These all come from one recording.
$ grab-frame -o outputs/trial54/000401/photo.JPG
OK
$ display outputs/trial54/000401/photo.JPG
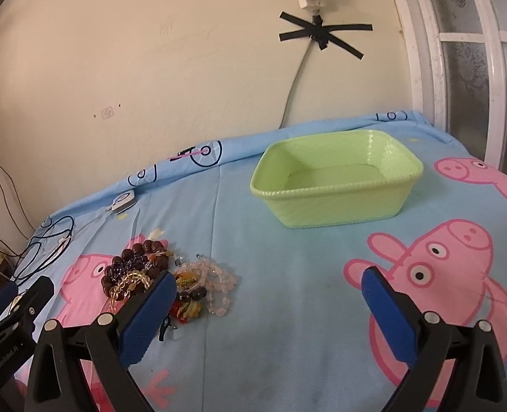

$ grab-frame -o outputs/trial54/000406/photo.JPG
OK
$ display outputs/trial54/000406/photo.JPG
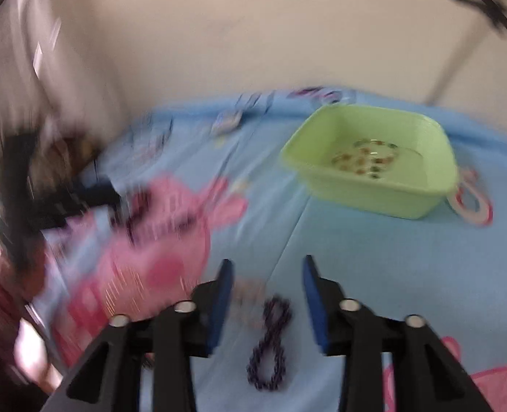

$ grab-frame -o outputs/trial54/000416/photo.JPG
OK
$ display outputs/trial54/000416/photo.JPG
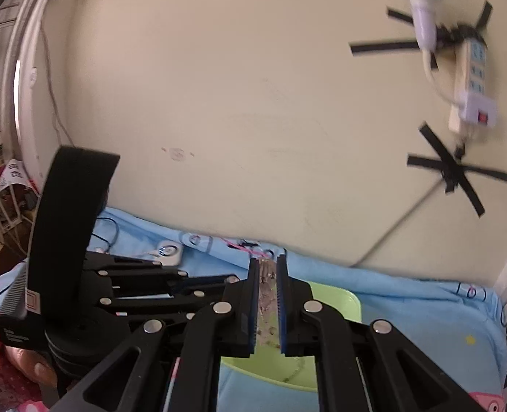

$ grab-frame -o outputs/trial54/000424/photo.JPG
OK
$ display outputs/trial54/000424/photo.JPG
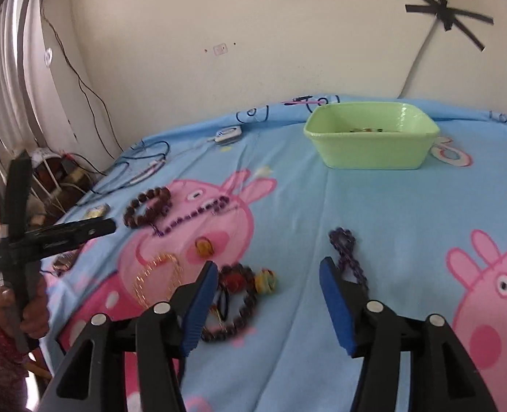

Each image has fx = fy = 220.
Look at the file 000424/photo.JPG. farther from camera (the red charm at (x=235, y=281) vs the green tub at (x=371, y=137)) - The green tub.
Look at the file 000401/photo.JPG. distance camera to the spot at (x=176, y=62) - 38.1 cm.
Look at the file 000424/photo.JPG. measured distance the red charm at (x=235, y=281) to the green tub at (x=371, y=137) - 20.1 cm.
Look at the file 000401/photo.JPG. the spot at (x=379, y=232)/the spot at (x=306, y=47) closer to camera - The spot at (x=379, y=232).
